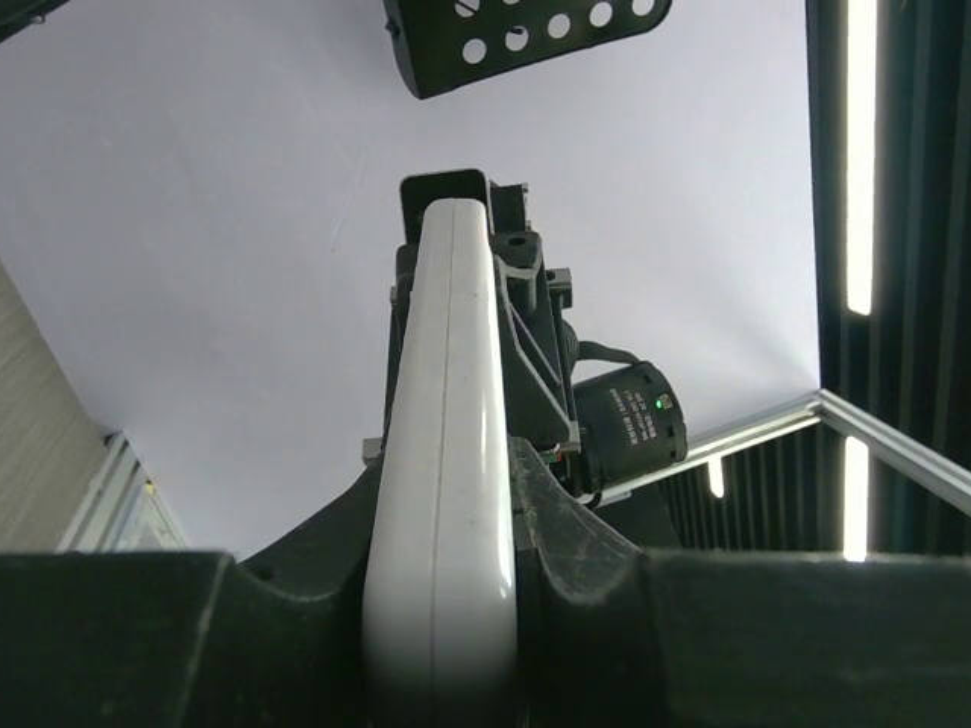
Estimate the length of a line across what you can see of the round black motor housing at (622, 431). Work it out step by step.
True size ~ 5.3 cm
Edges: (602, 376), (638, 476)
Size in pixels = sqrt((638 - 602)**2 + (476 - 376)**2) = 106 px
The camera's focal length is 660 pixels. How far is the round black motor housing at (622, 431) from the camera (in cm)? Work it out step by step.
Distance = focal length * true size / size in pixels = 660 * 5.3 / 106 = 33.0 cm
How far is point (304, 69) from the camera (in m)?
0.671
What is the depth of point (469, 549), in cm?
7.3
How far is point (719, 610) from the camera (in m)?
0.032
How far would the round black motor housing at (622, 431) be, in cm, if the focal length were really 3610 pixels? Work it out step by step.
Distance = focal length * true size / size in pixels = 3610 * 5.3 / 106 = 180.5 cm
